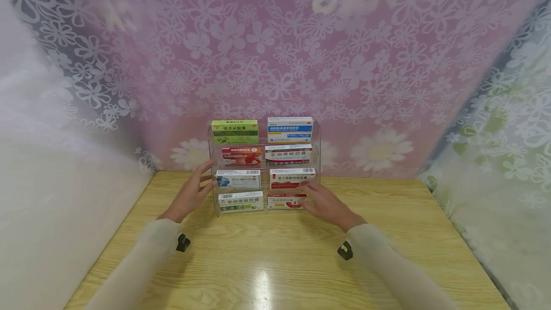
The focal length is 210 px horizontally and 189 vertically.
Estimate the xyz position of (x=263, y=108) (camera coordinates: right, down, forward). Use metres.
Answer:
(-0.032, -0.141, 0.572)

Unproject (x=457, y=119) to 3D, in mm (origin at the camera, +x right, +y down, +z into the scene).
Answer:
(512, -110, 598)

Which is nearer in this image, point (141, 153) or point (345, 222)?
point (345, 222)

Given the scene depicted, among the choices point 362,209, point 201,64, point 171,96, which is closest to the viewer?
point 201,64

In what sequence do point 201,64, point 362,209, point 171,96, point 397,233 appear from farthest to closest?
point 362,209
point 397,233
point 171,96
point 201,64

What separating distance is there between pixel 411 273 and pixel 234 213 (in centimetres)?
46.3

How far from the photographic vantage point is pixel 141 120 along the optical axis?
0.61m

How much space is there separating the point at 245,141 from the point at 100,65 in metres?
0.39

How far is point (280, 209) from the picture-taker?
65.4cm

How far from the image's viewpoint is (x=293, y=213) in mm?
642

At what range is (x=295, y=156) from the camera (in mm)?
607

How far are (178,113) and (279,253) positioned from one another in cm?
50.3

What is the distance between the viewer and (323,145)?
685 millimetres

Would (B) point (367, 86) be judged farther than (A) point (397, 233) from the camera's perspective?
No

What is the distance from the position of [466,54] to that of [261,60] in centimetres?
45.4

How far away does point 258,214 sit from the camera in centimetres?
64.5

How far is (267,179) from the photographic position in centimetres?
68.6

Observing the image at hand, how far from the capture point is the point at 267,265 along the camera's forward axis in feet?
1.74

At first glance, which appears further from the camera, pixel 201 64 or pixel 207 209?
pixel 207 209

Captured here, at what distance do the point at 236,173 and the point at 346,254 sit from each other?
351 millimetres

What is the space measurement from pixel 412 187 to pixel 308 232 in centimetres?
42.3

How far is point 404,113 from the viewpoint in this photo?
58.2cm

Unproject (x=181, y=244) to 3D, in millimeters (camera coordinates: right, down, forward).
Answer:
(-212, 224, 464)
